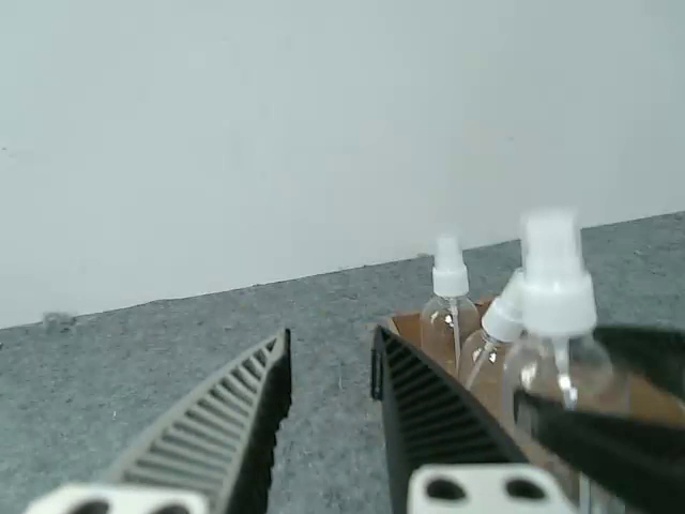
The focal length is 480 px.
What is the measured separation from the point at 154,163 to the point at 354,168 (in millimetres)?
205

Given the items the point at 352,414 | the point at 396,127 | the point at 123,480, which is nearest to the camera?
the point at 123,480

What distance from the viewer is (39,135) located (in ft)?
1.547

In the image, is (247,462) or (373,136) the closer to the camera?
(247,462)

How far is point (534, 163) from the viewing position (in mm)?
516

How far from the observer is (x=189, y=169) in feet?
1.636

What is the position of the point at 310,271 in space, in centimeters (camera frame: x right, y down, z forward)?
(-3.4, 1.0, 53.5)

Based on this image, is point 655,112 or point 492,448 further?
point 655,112

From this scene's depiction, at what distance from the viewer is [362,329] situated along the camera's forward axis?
0.425 meters

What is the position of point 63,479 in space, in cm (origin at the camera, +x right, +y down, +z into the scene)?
(-18.9, 14.7, 32.8)

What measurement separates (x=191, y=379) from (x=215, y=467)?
13.16 inches

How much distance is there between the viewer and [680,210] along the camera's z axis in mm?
570

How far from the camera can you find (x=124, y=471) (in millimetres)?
79

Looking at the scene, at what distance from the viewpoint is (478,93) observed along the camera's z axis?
1.556ft

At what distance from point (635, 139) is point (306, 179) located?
0.355 meters

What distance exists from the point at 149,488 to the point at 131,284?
0.523m

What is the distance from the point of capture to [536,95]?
1.583ft
